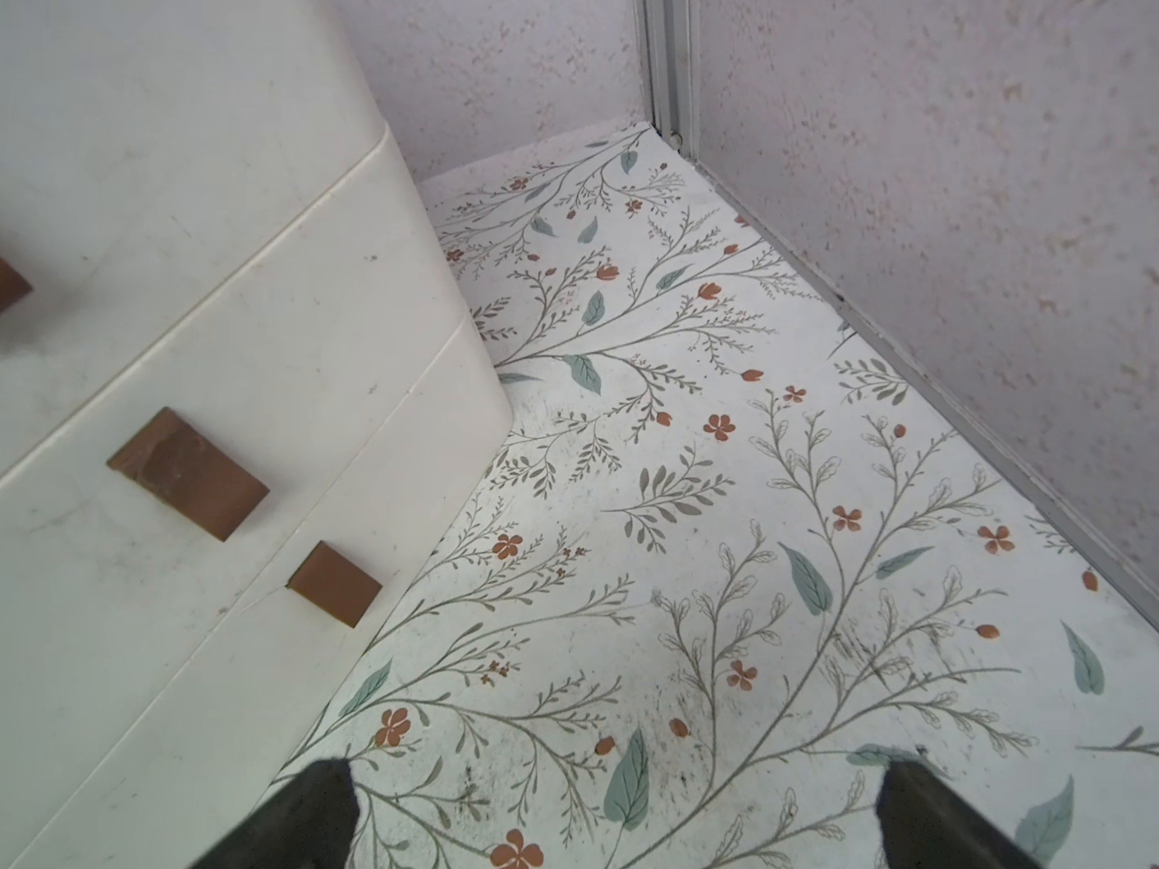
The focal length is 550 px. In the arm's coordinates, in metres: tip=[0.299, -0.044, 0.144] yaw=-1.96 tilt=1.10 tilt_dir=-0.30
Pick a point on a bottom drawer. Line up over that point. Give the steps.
Bottom drawer: at (182, 777)
Spot straight below the gripper: (680, 858)
Gap right in the picture: about -0.178 m
Gap up in the picture: about 0.020 m
Picture right, in the arm's axes = (cos(yaw), sin(yaw)) = (cos(-1.96), sin(-1.96)) = (-0.379, -0.925)
Picture up, in the arm's axes = (-sin(yaw), cos(yaw)) = (0.925, -0.379)
Move = gap right * picture right + gap up * picture up = -0.178 * (-0.379, -0.925) + 0.020 * (0.925, -0.379) = (0.086, 0.157) m
Target = tip + move = (0.299, -0.044) + (0.086, 0.157) = (0.385, 0.113) m
Length of the move = sqrt(0.086^2 + 0.157^2) = 0.179 m
Lined up before the move (within 0.02 m)? 0.179 >= 0.02, so no
